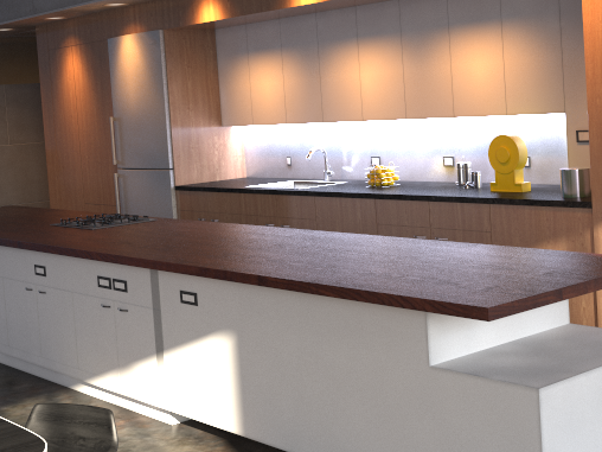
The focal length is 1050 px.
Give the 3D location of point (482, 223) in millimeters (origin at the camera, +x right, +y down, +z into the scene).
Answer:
(1155, -16, 6638)

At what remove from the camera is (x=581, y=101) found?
6577 millimetres

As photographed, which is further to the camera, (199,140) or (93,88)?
(93,88)

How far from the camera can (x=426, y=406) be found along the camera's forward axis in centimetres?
419

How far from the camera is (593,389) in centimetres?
393

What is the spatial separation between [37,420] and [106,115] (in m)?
7.14

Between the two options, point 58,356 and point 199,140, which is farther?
point 199,140

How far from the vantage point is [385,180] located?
786 cm

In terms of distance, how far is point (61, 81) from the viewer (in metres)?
10.9

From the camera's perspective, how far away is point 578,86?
6.57 m

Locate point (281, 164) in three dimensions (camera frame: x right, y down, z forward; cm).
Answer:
(-18, -56, 947)

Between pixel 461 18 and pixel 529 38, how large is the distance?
61 cm

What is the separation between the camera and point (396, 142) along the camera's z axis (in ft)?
27.2

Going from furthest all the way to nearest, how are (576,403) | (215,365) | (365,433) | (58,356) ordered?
(58,356)
(215,365)
(365,433)
(576,403)

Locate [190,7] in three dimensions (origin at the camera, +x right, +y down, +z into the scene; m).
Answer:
(-0.95, -1.86, 8.91)

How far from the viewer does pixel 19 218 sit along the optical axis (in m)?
8.23

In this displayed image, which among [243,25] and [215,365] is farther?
[243,25]

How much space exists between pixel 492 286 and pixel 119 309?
265cm

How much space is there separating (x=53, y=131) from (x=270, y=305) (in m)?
6.86

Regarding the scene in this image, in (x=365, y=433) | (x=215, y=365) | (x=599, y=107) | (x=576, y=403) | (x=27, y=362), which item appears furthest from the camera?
(x=27, y=362)

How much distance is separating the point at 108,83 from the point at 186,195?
1.63 metres

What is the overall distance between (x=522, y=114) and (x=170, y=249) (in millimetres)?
2626

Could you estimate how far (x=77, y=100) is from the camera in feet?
35.0
